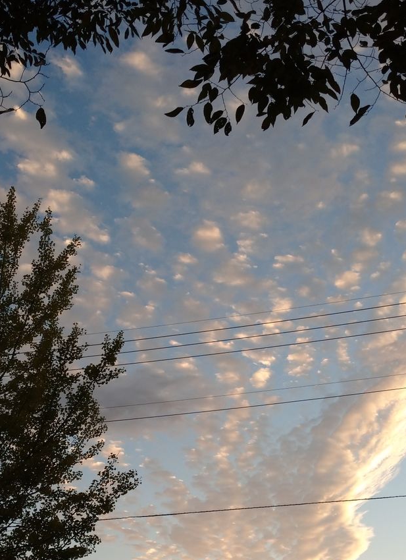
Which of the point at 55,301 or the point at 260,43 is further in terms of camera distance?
the point at 55,301

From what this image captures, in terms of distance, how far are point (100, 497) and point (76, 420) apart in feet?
4.90

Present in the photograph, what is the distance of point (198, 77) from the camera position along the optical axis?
486cm

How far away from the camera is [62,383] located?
526 inches

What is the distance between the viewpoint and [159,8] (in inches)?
255

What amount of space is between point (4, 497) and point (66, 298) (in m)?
4.00

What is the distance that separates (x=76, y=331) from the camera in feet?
45.6

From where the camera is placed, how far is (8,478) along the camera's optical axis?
12.1 m

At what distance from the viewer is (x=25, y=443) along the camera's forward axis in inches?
490

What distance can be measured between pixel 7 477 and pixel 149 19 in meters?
8.76

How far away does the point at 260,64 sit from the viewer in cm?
518

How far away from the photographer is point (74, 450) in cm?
1289

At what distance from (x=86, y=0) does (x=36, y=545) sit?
9.35 metres

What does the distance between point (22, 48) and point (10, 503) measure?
840cm

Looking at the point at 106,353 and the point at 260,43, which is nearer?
the point at 260,43

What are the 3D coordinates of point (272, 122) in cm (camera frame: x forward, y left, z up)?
(505, -53, 119)

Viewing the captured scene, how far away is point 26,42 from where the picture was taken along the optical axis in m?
6.66

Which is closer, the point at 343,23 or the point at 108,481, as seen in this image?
the point at 343,23

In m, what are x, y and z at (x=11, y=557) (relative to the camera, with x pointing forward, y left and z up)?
(12.00, 3.31, -4.79)

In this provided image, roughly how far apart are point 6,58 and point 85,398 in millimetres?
7977

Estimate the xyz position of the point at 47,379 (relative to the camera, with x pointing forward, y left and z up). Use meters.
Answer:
(13.12, 2.99, -1.91)
